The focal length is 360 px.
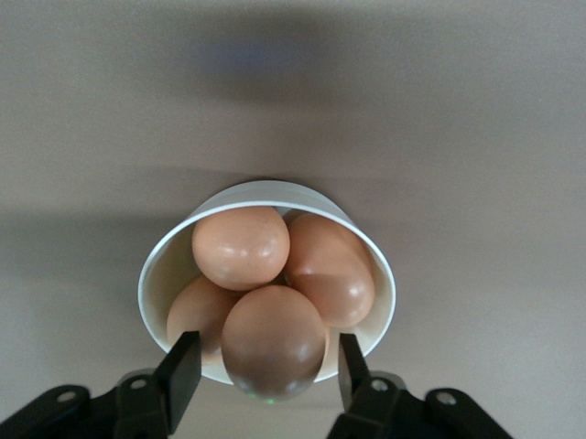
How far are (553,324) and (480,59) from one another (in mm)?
200

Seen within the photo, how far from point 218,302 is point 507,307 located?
0.20m

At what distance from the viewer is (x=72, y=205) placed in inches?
7.32

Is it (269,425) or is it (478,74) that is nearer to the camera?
(478,74)

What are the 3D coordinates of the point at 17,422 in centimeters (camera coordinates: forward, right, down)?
(9.5, -7.5, 5.4)

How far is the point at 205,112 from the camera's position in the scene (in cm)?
16.4

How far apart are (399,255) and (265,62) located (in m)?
0.13

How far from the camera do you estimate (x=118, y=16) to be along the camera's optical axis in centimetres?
14.3

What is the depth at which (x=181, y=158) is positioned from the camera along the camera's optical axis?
0.573ft

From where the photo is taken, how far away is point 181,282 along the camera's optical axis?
0.621 feet

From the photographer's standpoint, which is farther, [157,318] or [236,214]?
[157,318]

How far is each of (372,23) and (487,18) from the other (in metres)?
0.05

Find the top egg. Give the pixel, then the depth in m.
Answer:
[274,340], 0.129 m

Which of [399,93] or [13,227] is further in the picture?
[13,227]

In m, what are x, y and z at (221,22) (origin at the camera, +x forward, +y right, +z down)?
(0.145, -0.031, -0.082)

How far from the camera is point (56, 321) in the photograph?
22.9cm

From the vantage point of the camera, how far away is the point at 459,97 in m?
0.17

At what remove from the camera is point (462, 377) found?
0.910ft
